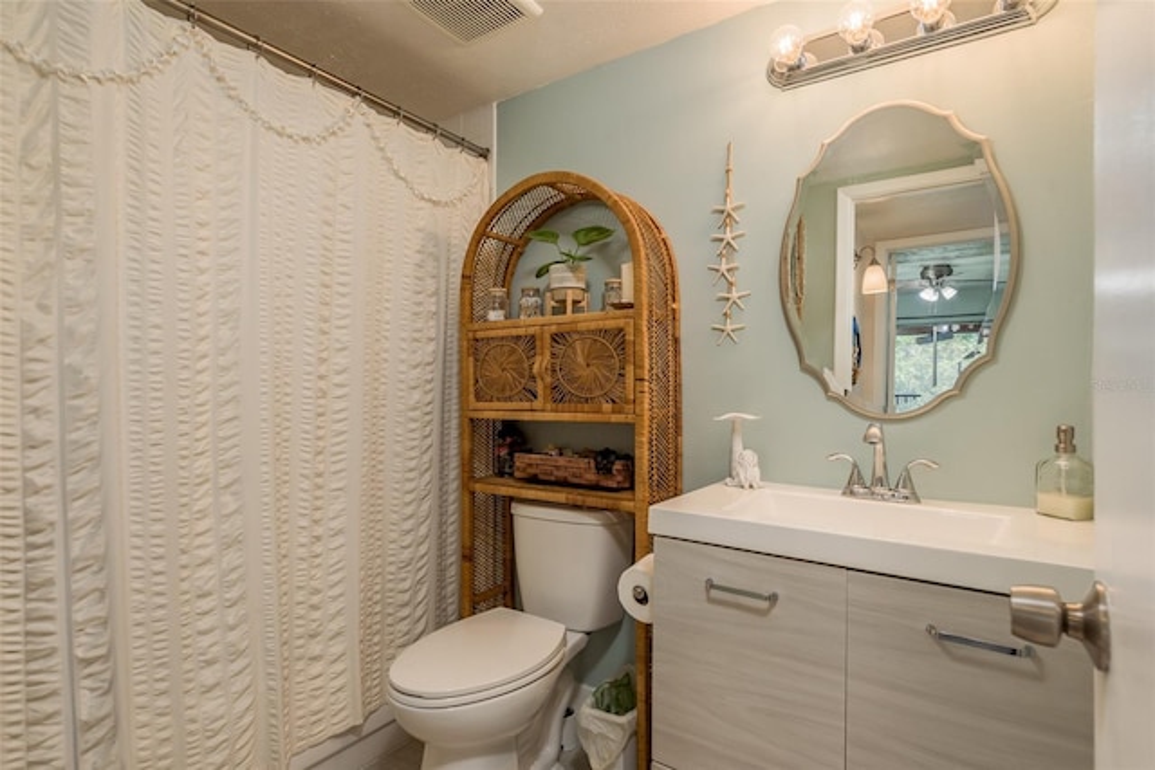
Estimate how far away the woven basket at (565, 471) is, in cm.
180.1
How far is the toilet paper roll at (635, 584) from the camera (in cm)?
142.0
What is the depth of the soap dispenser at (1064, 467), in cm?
120.6
